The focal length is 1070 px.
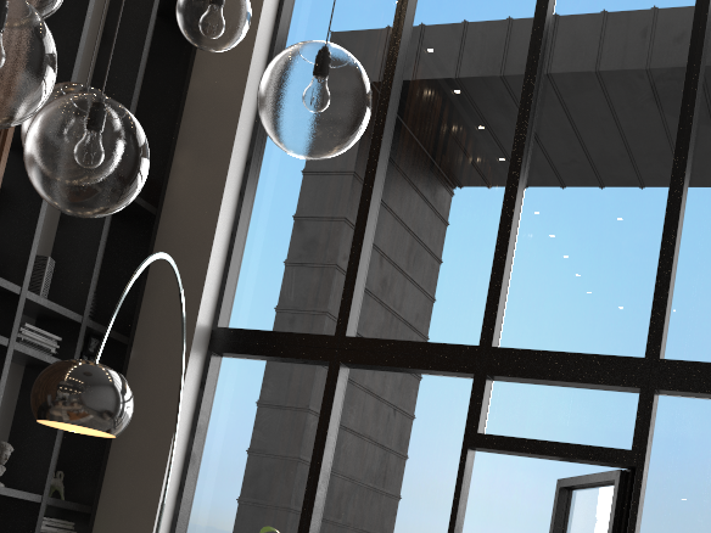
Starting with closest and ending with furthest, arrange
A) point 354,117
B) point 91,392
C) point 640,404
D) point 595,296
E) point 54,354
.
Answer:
point 354,117, point 91,392, point 640,404, point 595,296, point 54,354

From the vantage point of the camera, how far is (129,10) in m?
6.56

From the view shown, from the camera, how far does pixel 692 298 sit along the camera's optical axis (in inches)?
212

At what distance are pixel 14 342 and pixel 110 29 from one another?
6.99ft

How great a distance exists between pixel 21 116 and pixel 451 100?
184 inches

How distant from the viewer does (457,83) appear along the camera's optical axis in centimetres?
637

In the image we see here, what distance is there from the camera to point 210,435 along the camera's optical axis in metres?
6.25

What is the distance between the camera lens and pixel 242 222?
6.58 meters

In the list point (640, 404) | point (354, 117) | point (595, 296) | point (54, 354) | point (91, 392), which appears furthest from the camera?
point (54, 354)

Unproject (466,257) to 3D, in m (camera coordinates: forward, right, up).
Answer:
(5.96, 0.61, 0.04)

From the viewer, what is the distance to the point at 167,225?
258 inches

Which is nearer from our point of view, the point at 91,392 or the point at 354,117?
the point at 354,117

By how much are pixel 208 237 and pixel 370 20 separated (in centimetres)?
167

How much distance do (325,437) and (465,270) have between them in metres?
1.20

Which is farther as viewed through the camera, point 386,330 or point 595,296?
point 386,330

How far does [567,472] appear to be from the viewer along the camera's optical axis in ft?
74.8

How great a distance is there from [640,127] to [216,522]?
3196mm

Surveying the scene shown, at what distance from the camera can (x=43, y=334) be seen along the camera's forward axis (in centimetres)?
577

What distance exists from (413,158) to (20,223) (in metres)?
2.24

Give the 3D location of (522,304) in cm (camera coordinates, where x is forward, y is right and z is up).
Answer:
(574, 89, -21)

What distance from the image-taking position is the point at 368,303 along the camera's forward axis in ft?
20.1

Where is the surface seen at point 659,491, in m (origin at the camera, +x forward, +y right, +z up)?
(5.12, 1.48, -1.09)

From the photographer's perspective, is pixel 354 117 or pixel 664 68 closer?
pixel 354 117
